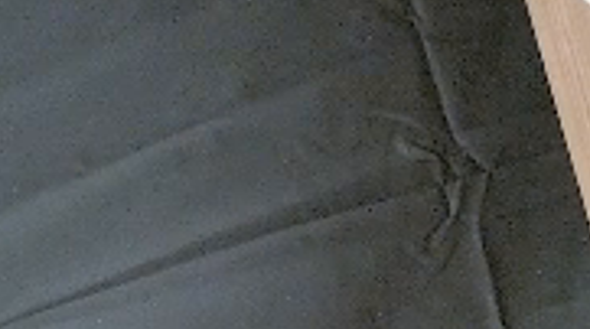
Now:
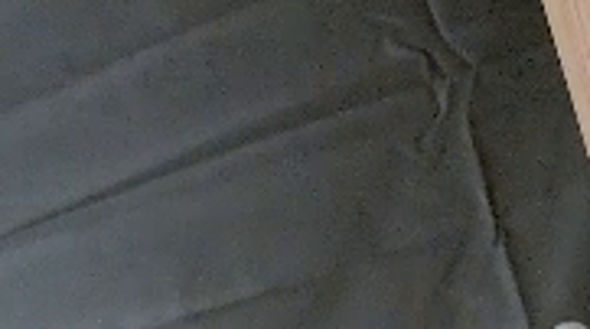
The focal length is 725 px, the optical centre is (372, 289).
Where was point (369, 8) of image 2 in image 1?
[382, 108]
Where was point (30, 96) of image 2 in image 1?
[38, 181]
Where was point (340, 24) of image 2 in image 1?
[352, 123]
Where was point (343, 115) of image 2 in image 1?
[351, 214]
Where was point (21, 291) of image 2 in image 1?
out of view
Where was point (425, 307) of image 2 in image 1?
out of view
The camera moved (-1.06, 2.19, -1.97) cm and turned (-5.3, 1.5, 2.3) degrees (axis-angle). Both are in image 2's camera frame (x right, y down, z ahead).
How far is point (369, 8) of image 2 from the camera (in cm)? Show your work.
Match in image 1: (382, 108)
Lens distortion: small, but non-square pixels can throw off triangulation
Estimated depth ≈ 55.1 cm
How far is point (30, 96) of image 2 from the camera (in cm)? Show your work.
Match in image 1: (38, 181)
Lens distortion: small, but non-square pixels can throw off triangulation
Estimated depth ≈ 56.7 cm
